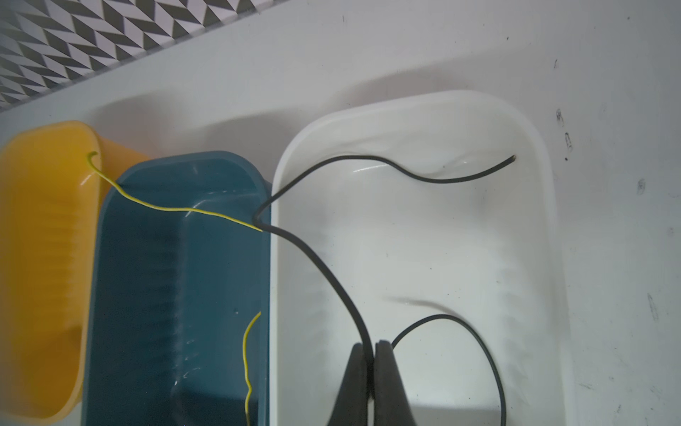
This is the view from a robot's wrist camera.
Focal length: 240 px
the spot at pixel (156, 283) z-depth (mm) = 232
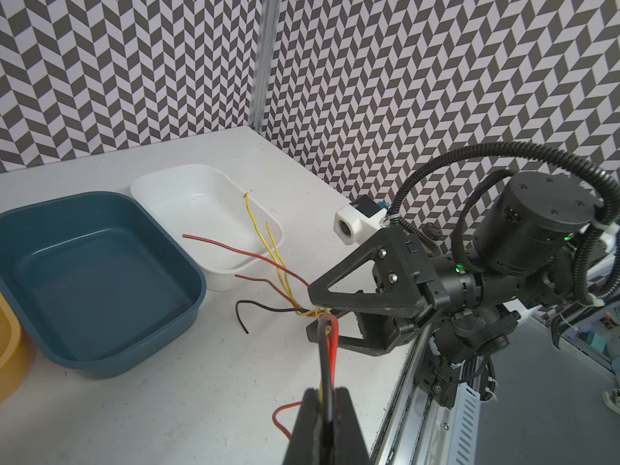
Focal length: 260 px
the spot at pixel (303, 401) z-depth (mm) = 82
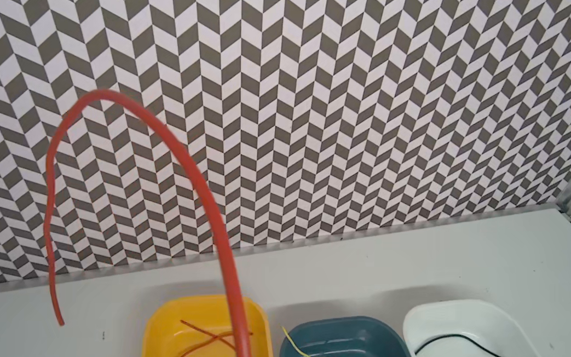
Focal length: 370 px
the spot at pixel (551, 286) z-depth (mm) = 688
